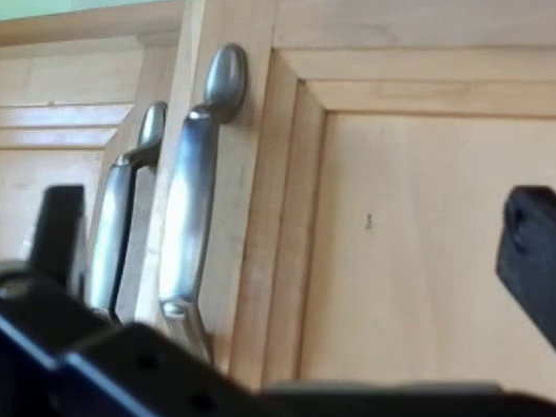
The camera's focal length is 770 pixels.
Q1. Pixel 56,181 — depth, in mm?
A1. 362mm from the camera.

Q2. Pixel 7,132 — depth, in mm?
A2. 383mm from the camera.

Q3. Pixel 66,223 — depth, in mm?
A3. 135mm from the camera.

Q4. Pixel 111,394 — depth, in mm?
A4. 86mm from the camera.

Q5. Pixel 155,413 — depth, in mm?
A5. 84mm from the camera.

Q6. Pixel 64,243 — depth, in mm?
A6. 129mm from the camera.

